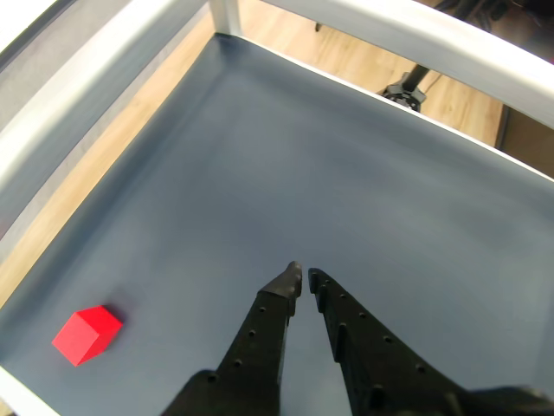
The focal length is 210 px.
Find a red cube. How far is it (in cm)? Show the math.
Pixel: (86, 334)
Endpoints: (69, 319), (105, 349)
Span in pixels = sqrt((105 - 69)^2 + (349 - 319)^2) = 47 px
Physical span: about 4.2 cm
Depth = focal length * physical span / span in pixels = 210 * 4.2 / 47 = 18.8 cm
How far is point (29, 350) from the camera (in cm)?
19.3
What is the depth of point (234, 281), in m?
0.21
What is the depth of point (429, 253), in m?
0.22
